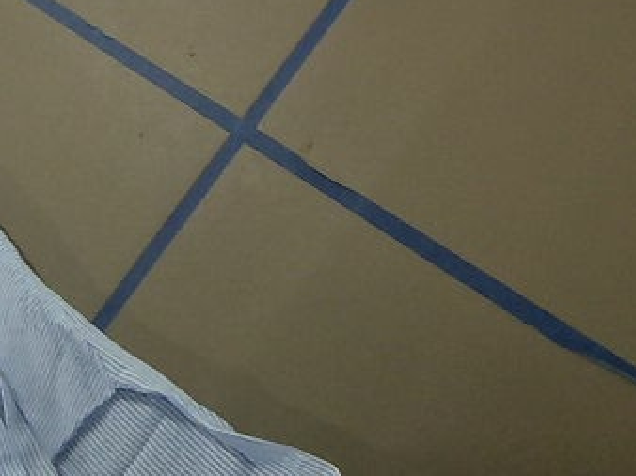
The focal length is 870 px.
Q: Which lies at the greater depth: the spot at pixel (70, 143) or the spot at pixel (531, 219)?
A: The spot at pixel (70, 143).
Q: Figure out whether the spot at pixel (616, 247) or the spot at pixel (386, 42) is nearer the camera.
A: The spot at pixel (616, 247).
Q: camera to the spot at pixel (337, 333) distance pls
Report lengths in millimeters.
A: ~414 mm.
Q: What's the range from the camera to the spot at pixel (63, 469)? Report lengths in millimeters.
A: ~429 mm.
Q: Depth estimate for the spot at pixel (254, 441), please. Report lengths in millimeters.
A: ~403 mm.
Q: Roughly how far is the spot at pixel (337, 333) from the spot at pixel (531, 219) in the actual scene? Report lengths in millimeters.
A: ~103 mm.
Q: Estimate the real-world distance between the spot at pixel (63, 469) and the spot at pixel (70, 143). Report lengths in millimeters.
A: ~182 mm.
